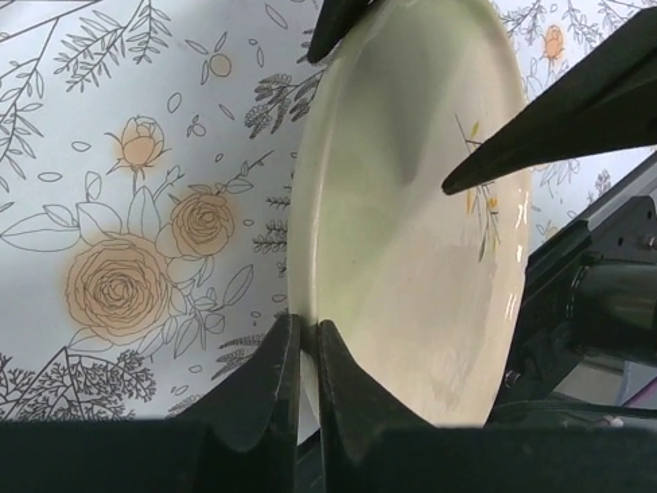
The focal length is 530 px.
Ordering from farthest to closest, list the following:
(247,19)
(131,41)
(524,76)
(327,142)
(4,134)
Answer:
(524,76) > (247,19) > (131,41) > (4,134) > (327,142)

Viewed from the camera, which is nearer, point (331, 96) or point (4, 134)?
point (331, 96)

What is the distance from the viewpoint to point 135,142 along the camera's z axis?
0.199 m

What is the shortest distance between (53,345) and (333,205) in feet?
0.384

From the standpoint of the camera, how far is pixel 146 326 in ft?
0.673

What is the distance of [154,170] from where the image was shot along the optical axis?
204 millimetres

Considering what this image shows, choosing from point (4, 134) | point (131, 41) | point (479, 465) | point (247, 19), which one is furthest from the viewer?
point (247, 19)

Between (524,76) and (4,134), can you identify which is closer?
(4,134)

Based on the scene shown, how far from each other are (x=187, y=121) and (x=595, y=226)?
28.7 centimetres

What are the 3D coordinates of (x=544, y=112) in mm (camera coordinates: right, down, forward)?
(58, -36, 145)

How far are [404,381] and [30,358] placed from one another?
5.43 inches

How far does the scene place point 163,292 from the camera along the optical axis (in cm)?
20.8

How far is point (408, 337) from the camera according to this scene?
0.663 feet

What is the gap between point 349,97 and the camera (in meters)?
0.154

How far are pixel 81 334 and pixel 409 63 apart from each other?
153mm

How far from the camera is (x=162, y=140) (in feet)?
0.672

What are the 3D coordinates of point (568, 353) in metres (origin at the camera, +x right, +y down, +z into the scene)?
(0.160, 0.071, 0.352)

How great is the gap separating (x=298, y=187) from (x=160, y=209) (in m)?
0.085

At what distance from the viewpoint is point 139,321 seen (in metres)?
0.204

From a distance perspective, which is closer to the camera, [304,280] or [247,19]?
[304,280]

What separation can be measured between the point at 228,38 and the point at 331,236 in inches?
4.35

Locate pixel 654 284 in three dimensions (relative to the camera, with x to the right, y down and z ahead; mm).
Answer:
(185, 22, 302)

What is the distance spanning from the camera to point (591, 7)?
0.349m
